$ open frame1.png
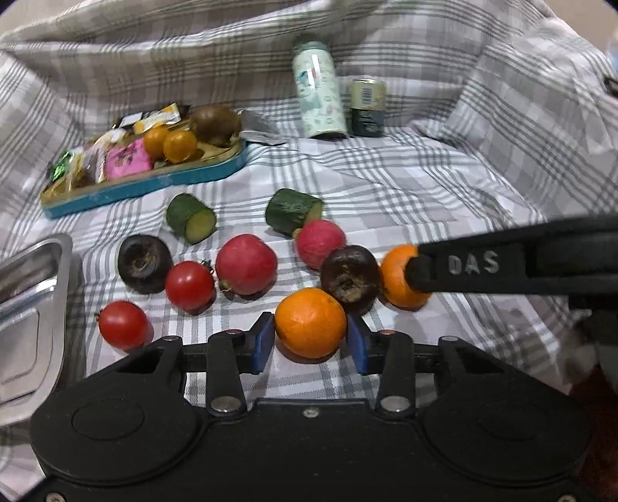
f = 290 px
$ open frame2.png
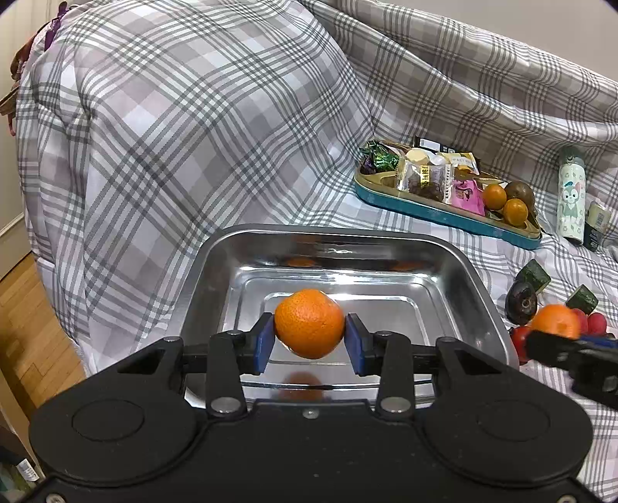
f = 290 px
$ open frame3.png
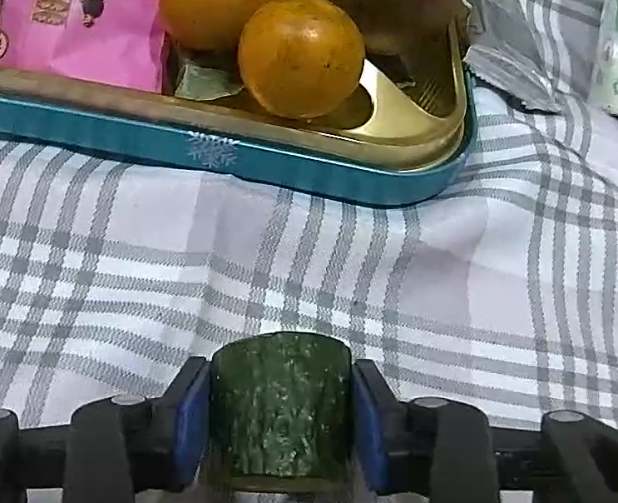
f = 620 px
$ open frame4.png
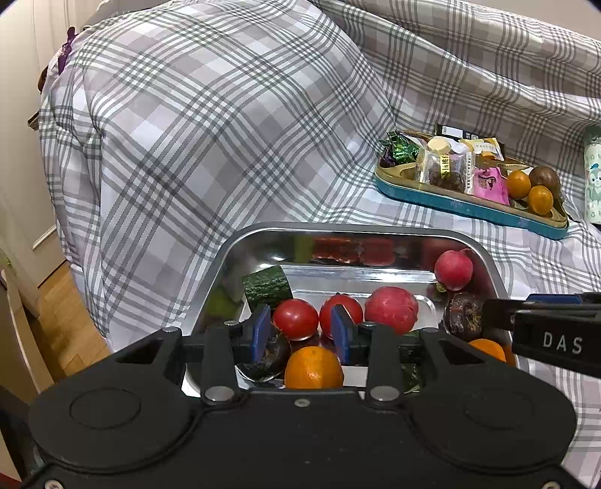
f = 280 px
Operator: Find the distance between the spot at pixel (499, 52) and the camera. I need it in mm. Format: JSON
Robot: {"result_mm": 313}
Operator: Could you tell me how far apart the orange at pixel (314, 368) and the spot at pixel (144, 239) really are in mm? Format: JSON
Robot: {"result_mm": 178}
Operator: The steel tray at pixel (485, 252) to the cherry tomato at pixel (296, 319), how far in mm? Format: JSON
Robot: {"result_mm": 183}
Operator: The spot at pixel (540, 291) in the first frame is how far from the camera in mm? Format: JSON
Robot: {"result_mm": 62}
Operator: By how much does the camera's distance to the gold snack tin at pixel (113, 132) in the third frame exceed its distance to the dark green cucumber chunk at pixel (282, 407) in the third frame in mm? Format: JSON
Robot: {"result_mm": 57}
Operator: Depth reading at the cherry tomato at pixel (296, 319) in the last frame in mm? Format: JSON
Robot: {"result_mm": 198}
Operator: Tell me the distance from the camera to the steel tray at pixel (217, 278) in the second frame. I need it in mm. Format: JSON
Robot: {"result_mm": 235}
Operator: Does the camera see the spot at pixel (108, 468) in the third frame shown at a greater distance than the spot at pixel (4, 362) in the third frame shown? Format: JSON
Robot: {"result": false}
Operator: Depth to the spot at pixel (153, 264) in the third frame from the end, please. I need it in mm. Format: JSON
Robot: {"result_mm": 231}
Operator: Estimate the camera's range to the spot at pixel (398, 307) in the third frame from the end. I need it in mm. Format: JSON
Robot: {"result_mm": 247}
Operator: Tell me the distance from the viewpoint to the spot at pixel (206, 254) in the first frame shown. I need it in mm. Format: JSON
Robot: {"result_mm": 214}
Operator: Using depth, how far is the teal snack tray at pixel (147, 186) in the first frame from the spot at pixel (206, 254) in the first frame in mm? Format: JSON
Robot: {"result_mm": 140}
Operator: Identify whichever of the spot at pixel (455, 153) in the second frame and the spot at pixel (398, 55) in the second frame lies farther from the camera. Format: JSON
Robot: {"result": "spot at pixel (455, 153) in the second frame"}
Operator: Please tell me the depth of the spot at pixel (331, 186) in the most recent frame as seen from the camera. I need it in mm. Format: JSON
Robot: {"result_mm": 359}
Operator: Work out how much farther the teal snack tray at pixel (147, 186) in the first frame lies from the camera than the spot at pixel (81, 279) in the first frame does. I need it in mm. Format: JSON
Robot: {"result_mm": 84}
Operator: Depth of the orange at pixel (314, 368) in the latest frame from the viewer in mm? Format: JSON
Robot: {"result_mm": 152}
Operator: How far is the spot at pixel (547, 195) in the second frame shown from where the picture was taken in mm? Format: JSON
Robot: {"result_mm": 439}
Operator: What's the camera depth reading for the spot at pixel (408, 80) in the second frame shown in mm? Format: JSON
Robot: {"result_mm": 429}
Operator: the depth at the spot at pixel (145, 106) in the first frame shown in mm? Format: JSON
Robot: {"result_mm": 394}
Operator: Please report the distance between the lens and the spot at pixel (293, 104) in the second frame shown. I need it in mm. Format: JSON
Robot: {"result_mm": 330}
